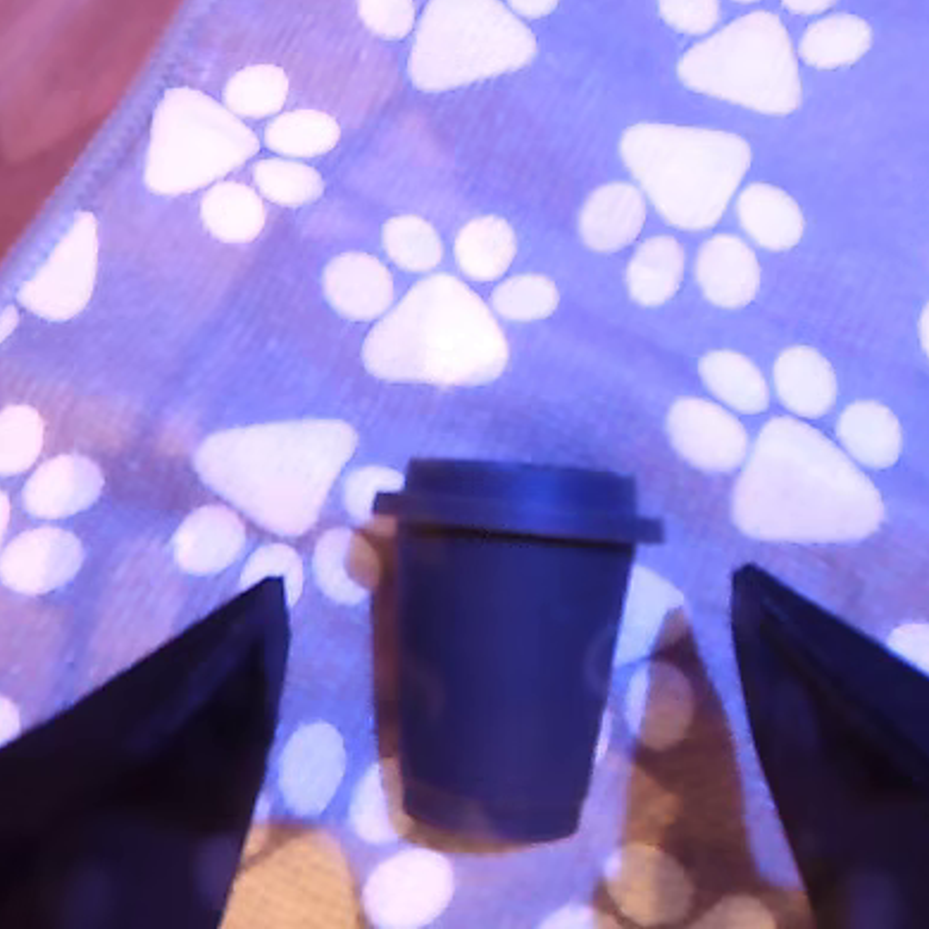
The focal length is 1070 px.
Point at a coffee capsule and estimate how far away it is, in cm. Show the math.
Location: (501, 644)
Opposite edges: (496, 845), (517, 463)
Apparent span = sqrt((517 - 496)^2 + (845 - 463)^2) = 383 px
Actual span ≈ 4.3 cm
Distance = focal length * actual span / apparent span = 1070 * 4.3 / 383 = 12.0 cm
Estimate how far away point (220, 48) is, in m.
0.180
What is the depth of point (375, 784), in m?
0.140
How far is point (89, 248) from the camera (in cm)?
16.9
